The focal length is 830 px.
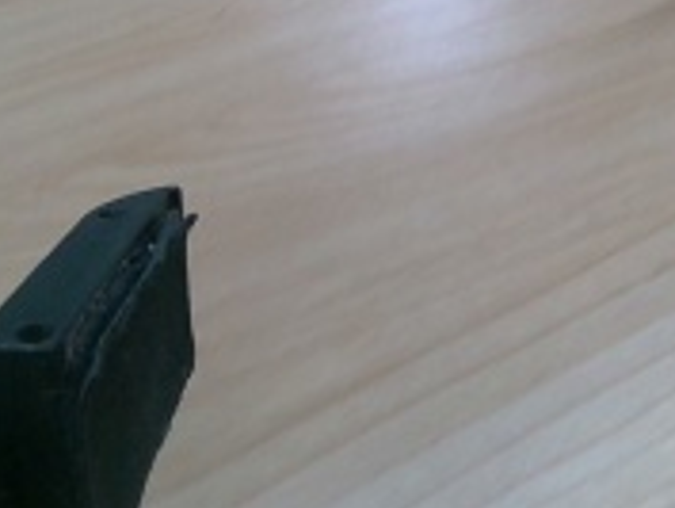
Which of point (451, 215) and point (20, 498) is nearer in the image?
point (20, 498)

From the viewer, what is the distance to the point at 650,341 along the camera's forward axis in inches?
8.23

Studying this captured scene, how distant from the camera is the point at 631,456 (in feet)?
0.627

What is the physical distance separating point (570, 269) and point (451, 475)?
6.8 centimetres

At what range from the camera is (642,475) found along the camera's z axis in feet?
0.619

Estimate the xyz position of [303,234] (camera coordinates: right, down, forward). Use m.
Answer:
(-0.010, -0.006, 0.234)

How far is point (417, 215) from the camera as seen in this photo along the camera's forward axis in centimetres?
23.8

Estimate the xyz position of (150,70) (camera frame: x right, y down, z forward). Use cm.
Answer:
(-6.3, -6.2, 27.8)

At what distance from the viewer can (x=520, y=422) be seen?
7.75 inches

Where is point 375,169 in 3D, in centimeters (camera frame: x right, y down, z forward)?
(1.2, -2.6, 24.9)

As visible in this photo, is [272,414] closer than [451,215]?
Yes

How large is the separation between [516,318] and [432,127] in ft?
0.246

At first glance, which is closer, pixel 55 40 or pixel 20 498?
pixel 20 498

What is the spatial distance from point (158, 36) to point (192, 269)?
0.104m

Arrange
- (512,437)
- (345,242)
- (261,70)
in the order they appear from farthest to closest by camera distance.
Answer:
1. (261,70)
2. (345,242)
3. (512,437)

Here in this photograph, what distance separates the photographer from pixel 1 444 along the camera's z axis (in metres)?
0.070

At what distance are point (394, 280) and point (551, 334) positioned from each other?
43 millimetres

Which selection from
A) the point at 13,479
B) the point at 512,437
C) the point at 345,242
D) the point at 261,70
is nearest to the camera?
the point at 13,479

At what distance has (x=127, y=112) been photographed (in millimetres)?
266

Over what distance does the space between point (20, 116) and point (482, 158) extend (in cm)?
14.8

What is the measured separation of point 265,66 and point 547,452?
0.157 metres

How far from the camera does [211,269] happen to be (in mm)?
228

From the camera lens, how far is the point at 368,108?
10.46 inches
